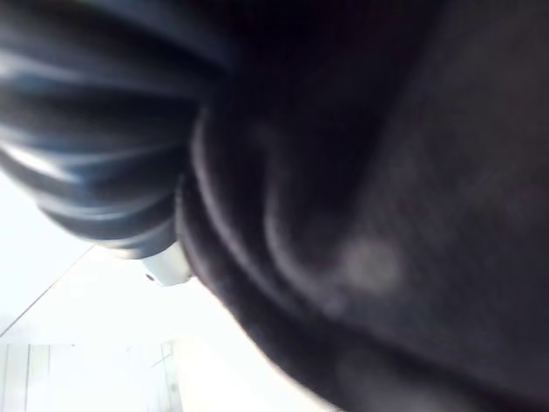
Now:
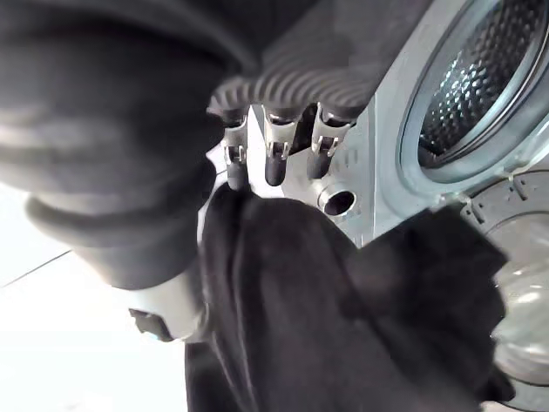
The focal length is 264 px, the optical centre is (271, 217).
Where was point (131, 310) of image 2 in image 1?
on the gripper
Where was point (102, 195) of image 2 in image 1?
moved
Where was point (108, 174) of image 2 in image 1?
moved
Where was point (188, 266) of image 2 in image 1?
on the gripper
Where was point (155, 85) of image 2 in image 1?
on the gripper
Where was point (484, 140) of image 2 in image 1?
out of view
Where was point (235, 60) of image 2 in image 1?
on the gripper
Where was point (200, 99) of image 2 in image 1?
on the gripper
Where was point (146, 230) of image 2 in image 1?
on the gripper
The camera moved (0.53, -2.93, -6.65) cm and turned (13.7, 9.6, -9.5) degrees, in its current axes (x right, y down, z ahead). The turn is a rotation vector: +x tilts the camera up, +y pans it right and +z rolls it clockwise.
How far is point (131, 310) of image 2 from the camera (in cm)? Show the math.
In image 1: it moves with the camera, so can't triangulate
Depth by eye ≈ 7.6 cm
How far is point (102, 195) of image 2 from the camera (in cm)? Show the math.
In image 1: it moved, so can't triangulate
Depth by eye ≈ 4.9 cm
